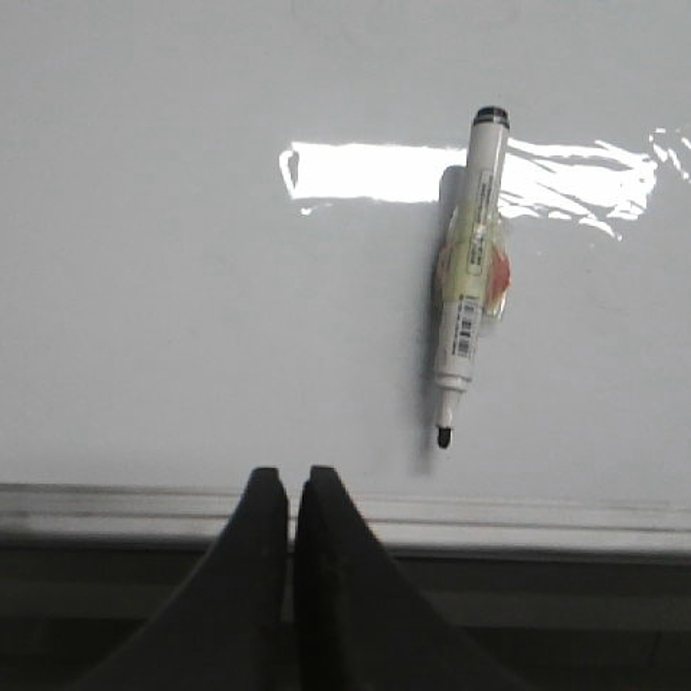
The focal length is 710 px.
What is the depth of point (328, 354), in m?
0.291
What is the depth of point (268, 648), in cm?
6.8
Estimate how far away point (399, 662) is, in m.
0.066
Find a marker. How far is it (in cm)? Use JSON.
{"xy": [465, 258], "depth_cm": 28.1}
